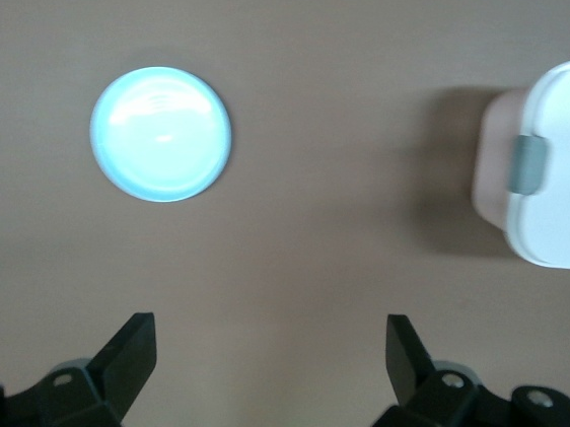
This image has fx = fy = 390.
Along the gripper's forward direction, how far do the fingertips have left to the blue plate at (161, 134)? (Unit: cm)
roughly 39.7 cm
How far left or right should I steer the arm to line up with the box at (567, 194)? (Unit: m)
right 0.319 m
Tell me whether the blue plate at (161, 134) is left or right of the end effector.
left
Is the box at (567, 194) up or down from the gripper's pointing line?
up
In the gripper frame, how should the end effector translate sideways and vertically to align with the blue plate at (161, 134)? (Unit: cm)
left 17.8 cm, up 10.3 cm
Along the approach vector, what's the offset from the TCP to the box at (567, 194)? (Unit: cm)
roughly 28.3 cm
